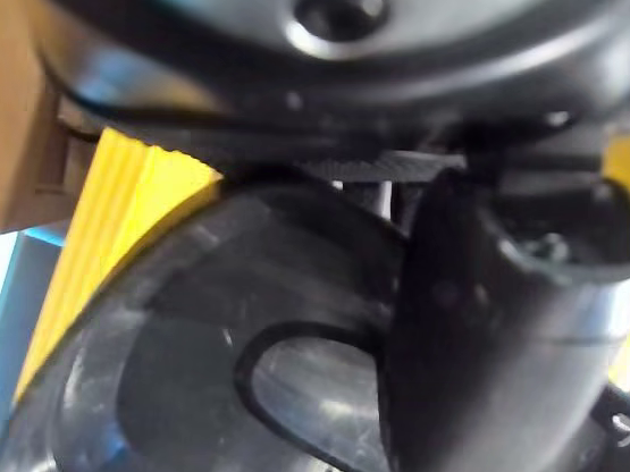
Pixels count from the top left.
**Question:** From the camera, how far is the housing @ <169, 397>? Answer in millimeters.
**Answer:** 88

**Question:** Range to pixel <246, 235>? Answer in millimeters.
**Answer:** 81

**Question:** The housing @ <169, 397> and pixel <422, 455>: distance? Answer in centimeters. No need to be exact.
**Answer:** 6

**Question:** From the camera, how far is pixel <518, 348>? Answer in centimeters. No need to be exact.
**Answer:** 5

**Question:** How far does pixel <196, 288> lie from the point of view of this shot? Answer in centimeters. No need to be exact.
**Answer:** 8

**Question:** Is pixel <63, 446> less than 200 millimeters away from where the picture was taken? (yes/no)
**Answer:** Yes

